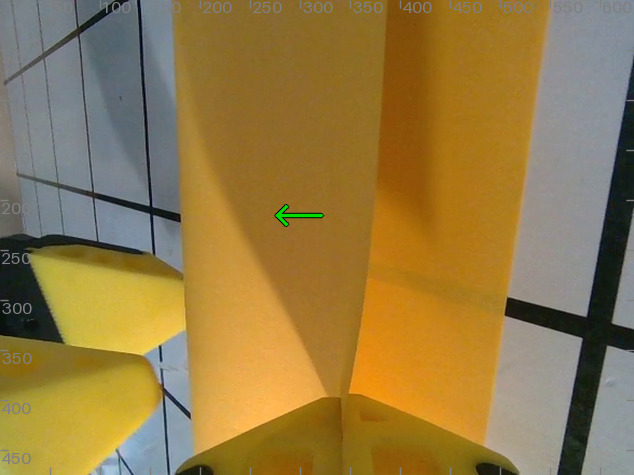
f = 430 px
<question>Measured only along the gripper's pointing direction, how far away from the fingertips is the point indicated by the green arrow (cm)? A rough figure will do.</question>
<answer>About 3 centimetres along the axis.</answer>
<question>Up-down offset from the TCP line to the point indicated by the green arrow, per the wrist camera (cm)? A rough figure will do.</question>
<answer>Around 4 centimetres up, I think.</answer>
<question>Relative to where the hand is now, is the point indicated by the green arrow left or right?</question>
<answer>The answer is left.</answer>
